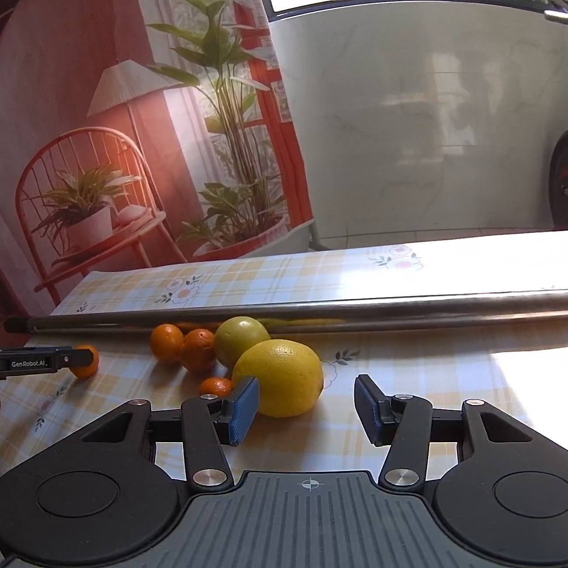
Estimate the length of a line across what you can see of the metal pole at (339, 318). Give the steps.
Physical size ≈ 2.6 cm
Edge pixels: (338, 300), (340, 331)
Size in the image = √((340 − 338)² + (331 − 300)²) = 31 px
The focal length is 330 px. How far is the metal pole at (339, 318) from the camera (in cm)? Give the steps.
Distance = focal length × physical size ÷ size in the image = 330 × 2.6 ÷ 31 = 27.7 cm
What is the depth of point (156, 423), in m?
0.087
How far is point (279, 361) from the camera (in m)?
0.207
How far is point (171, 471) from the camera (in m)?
0.207
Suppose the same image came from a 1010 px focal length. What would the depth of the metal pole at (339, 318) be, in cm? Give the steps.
Distance = focal length × physical size ÷ size in the image = 1010 × 2.6 ÷ 31 = 84.7 cm
